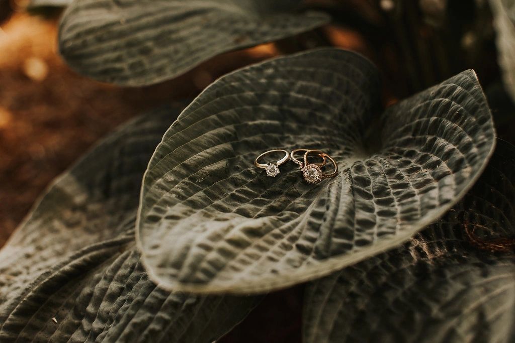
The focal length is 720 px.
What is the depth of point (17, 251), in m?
0.529
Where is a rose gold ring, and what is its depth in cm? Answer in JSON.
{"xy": [272, 165], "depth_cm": 44.5}
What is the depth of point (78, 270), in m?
0.478
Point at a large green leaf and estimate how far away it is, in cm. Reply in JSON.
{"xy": [293, 213], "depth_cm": 41.9}
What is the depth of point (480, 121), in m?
0.400
